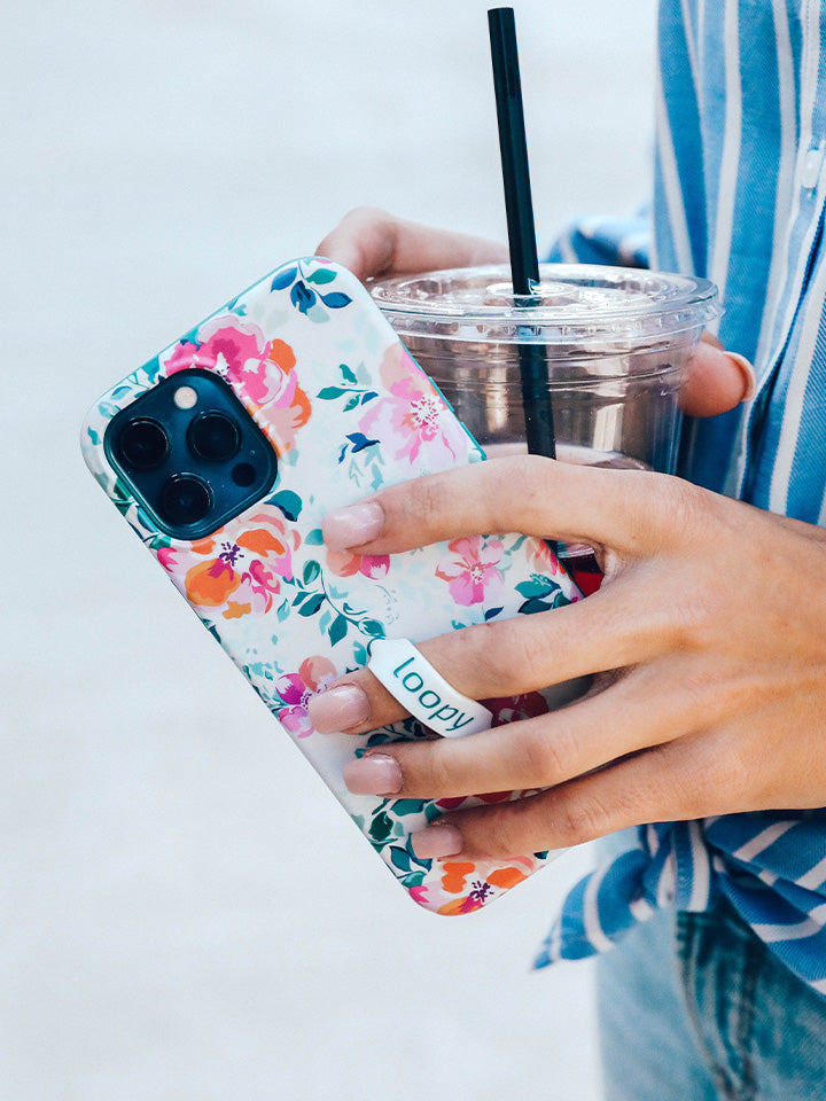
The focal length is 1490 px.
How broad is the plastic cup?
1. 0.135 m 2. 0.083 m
2. 0.083 m
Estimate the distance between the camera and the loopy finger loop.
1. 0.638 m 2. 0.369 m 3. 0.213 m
2. 0.369 m
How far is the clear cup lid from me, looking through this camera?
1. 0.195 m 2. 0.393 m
2. 0.393 m
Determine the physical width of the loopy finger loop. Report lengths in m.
0.012 m
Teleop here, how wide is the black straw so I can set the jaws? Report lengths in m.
0.006 m
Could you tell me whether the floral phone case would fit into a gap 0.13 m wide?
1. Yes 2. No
1. Yes
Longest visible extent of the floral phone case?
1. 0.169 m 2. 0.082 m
1. 0.169 m
